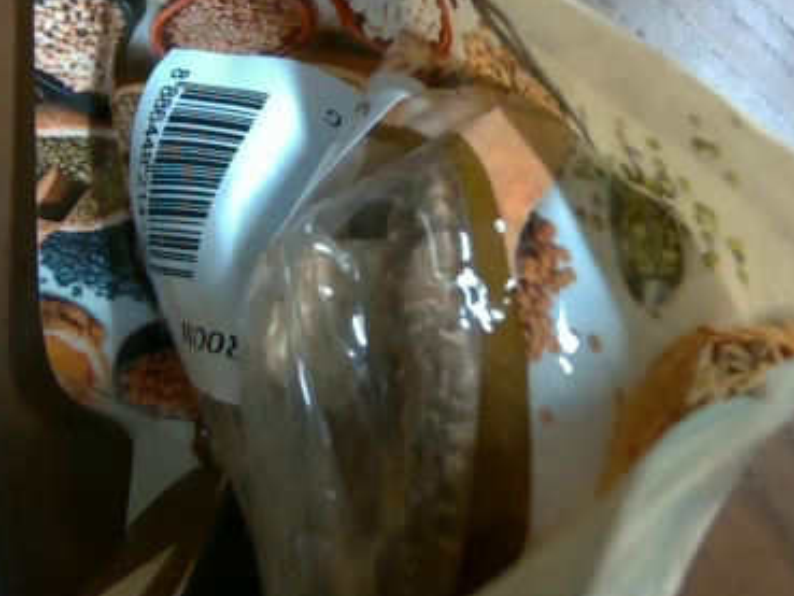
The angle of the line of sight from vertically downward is 7 degrees.
